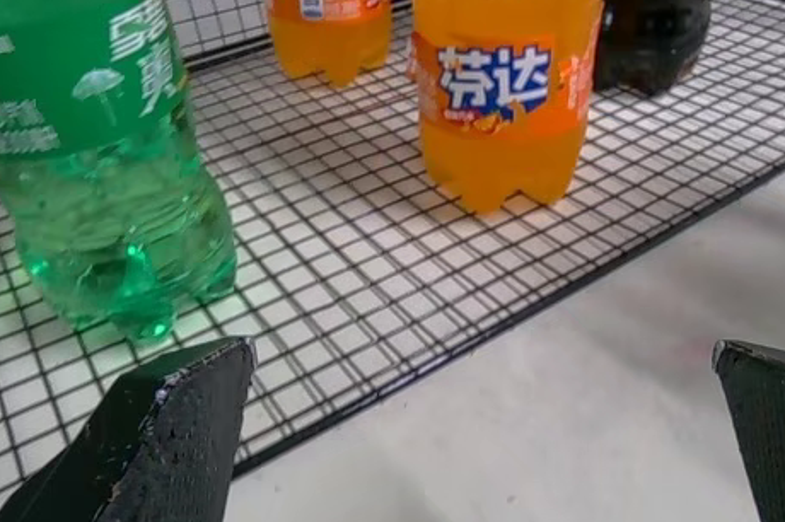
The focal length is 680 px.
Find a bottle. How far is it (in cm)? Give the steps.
Position in the image: (502, 48)
Edge pixels: (413, 54), (594, 54)
Apparent size = 594 - 413 = 181 px
Physical size: about 6.0 cm
Distance from the camera = focal length * physical size / apparent size = 680 * 6.0 / 181 = 22.5 cm
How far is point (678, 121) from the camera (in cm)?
30.0
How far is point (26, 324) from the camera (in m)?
0.22
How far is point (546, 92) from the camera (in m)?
0.22
